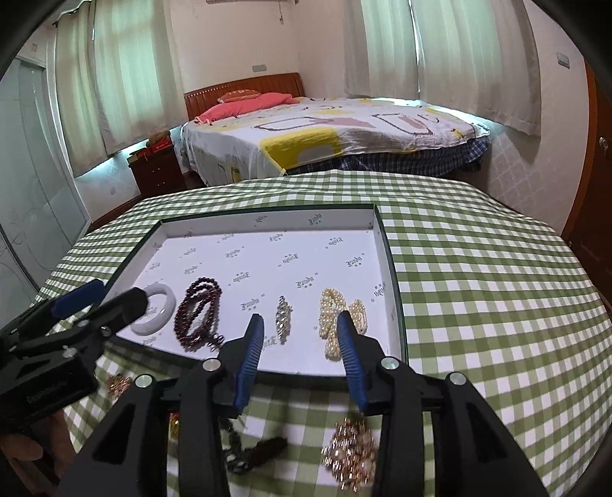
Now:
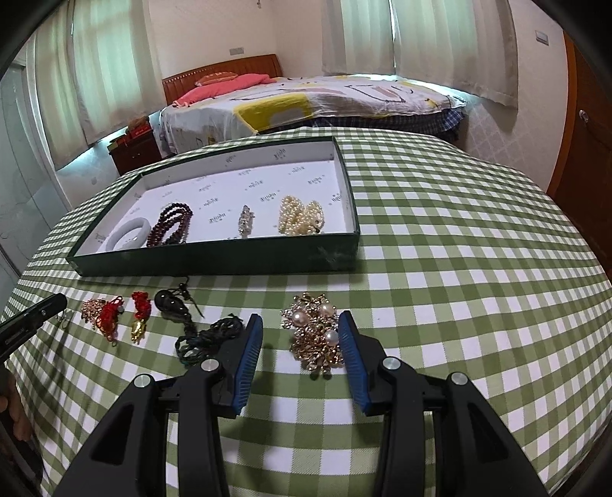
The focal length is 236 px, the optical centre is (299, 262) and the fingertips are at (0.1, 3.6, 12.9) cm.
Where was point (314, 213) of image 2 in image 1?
[358, 318]
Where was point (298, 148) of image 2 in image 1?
[335, 214]
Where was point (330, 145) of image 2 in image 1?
[370, 214]
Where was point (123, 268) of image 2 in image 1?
[149, 354]
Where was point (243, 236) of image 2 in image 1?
[282, 342]
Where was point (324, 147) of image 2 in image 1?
[363, 215]
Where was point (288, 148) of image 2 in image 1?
[325, 213]
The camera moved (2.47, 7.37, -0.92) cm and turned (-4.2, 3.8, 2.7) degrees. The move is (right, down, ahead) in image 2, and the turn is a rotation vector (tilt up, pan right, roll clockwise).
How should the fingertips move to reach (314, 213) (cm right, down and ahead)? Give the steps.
Same point in image 1: (358, 318)
Lens distortion: small
Without the rotation = (358, 318) rotated by (4.2, -3.8, -2.7) degrees = (343, 297)
Disparity in y = 297 − 213 = 84 px
Pixels from centre = 297 − 262 = 35 px
Depth = (focal length × move down − pixels from centre × move ahead) ÷ disparity = (236 × 7.37 − 35 × (-0.92)) ÷ 84 = (1739.32 − (-32.2)) ÷ 84 = 1771.52 ÷ 84 = 21.1 cm
Right of the camera = (x − centre x) × depth ÷ focal length = (314 − 299) × 21.1 ÷ 236 = 1.3 cm
Down from the camera = (y − centre y) × depth ÷ focal length = (213 − 262) × 21.1 ÷ 236 = -4.4 cm
Offset = (right, down, depth) − fingertips = (1.3, -4.4, 21.1) − (0.1, 3.6, 12.9) = (1.2, -8.0, 8.2) cm
Would the fingertips close on that exact spot? no
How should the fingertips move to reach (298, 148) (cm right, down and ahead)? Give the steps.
Same point in image 1: (335, 214)
Lens distortion: too large to triangulate
Depth ≈ 29.4 cm
Right of the camera ≈ -0.1 cm
Down from the camera ≈ -15.7 cm
Offset = (right, down, depth) − fingertips = (-0.1, -15.7, 29.4) − (0.1, 3.6, 12.9) = (-0.2, -19.3, 16.5) cm
Would the fingertips close on that exact spot? no
